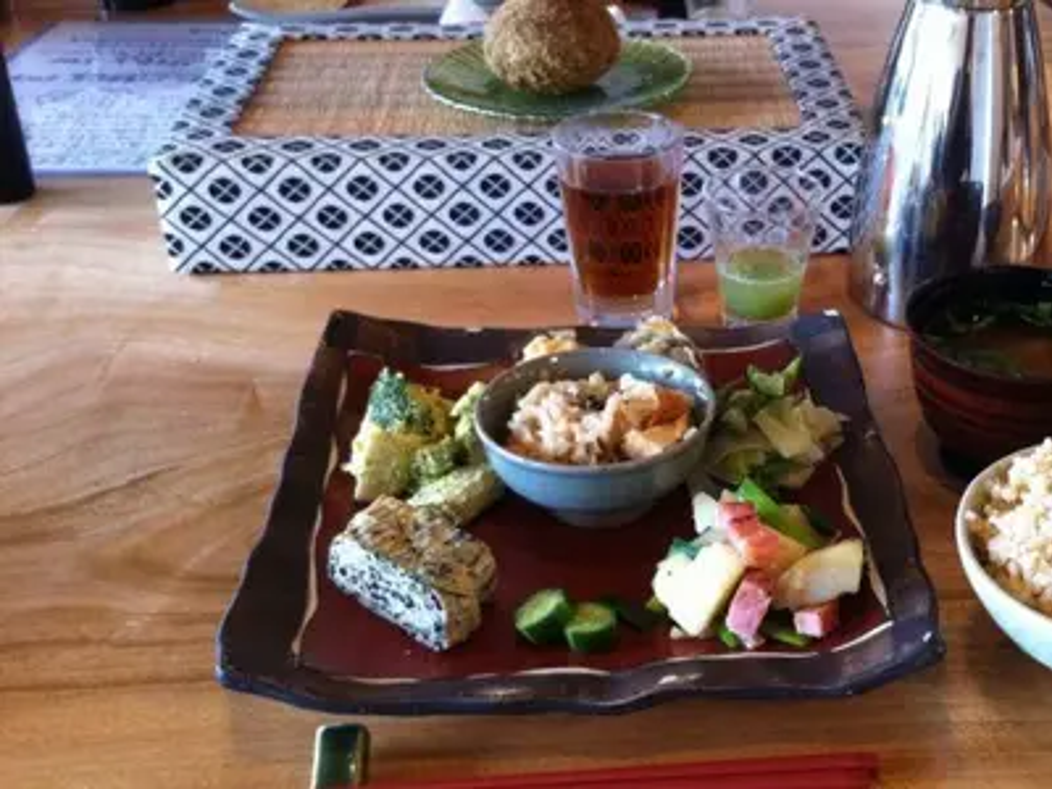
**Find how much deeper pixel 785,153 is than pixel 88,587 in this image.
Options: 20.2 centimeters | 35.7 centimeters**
20.2 centimeters

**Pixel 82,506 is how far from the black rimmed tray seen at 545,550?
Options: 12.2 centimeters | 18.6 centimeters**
18.6 centimeters

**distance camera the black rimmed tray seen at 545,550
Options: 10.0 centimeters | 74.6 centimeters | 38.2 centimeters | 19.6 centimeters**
74.6 centimeters

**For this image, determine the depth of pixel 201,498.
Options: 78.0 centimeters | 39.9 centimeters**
78.0 centimeters

